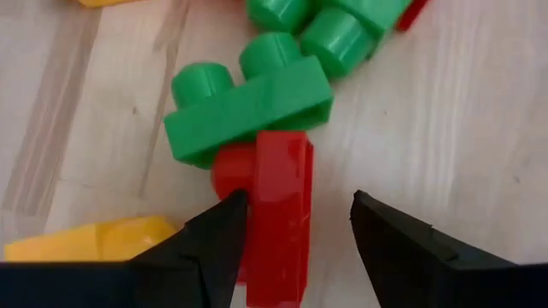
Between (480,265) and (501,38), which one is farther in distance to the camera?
(501,38)

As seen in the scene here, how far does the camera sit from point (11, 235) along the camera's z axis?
122 mm

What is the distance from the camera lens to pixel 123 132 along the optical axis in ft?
0.388

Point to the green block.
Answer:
(247, 106)

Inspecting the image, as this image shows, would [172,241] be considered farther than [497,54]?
No

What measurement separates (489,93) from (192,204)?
12.6cm

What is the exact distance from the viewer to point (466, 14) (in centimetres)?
10.7

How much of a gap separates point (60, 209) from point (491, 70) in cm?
18.7

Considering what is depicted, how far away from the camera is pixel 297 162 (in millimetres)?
89

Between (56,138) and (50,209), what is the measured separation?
3.1 cm

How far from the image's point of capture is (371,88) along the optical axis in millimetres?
110

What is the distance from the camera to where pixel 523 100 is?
10.5 centimetres

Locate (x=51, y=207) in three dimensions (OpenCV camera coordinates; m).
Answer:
(-0.098, 0.023, 0.120)

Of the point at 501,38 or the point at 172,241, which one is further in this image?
the point at 501,38

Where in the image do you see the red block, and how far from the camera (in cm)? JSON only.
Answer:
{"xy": [278, 205], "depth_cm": 8.8}

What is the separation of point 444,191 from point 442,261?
57 mm

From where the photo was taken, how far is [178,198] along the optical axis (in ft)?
0.381

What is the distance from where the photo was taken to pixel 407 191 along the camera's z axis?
0.354 feet

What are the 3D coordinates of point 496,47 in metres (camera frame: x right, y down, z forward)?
(0.086, -0.042, 0.106)
